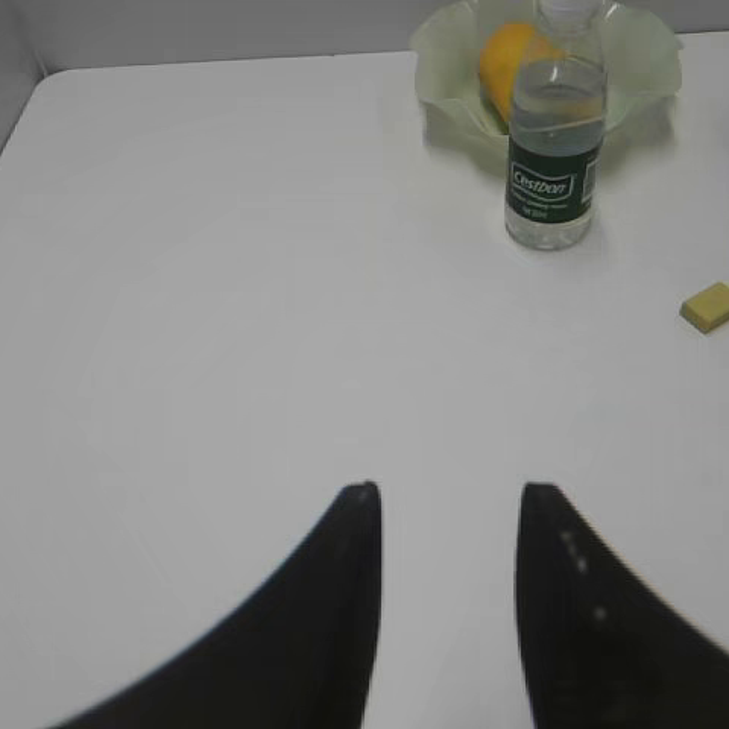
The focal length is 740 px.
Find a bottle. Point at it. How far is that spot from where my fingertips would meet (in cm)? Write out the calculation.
Where the fingertips would meet: pixel (445, 533), depth ≈ 12.0 cm
Bottle: pixel (558, 117), depth ≈ 43.4 cm
Ahead = object depth - fingertip depth = 43.4 - 12.0 = 31.4 cm
Right of the fingertips ≈ 7.1 cm
Down from the fingertips ≈ -15.9 cm
Straight-line distance = sqrt(ahead^2 + right^2 + down^2) = sqrt(31.4^2 + 7.1^2 + (-15.9)^2) = 35.9 cm
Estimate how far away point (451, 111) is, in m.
0.552
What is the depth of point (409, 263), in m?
0.500
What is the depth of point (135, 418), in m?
0.421
